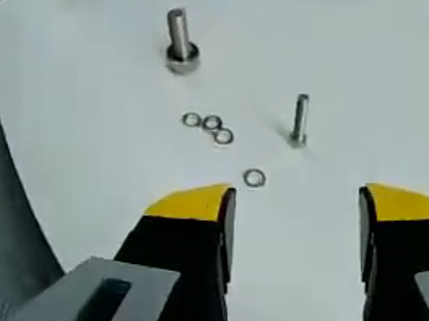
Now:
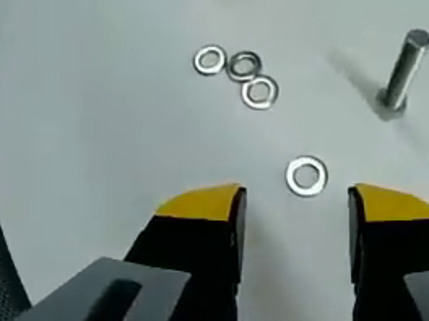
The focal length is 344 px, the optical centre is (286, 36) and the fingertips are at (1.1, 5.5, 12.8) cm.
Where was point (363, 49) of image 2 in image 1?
[285, 106]
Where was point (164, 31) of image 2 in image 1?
[157, 104]
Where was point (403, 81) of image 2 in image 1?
[301, 122]
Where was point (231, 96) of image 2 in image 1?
[204, 140]
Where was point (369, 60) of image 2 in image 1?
[285, 117]
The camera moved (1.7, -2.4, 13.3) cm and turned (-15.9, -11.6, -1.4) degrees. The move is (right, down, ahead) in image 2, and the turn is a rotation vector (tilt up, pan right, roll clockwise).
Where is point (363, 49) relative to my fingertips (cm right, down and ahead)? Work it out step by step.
Match in image 1: (285, 106)
Lens distortion: too large to triangulate
Depth by eye ≈ 18.5 cm
Right of the camera = (x − centre x) × depth / focal length = (363 − 286) × 18.5 / 344 = 4.1 cm
Down from the camera = (y − centre y) × depth / focal length = (49 − 36) × 18.5 / 344 = 0.7 cm
Offset = (right, down, depth) − fingertips = (4.1, 0.7, 18.5) − (1.1, 5.5, 12.8) = (3.0, -4.8, 5.7) cm
Between the fingers? no
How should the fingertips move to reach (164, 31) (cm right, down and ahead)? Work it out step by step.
Match in image 1: (157, 104)
Lens distortion: too large to triangulate
Depth by eye ≈ 20.2 cm
Right of the camera ≈ -7.5 cm
Down from the camera ≈ -0.3 cm
Offset = (right, down, depth) − fingertips = (-7.5, -0.3, 20.2) − (1.1, 5.5, 12.8) = (-8.6, -5.8, 7.4) cm
Between the fingers? no
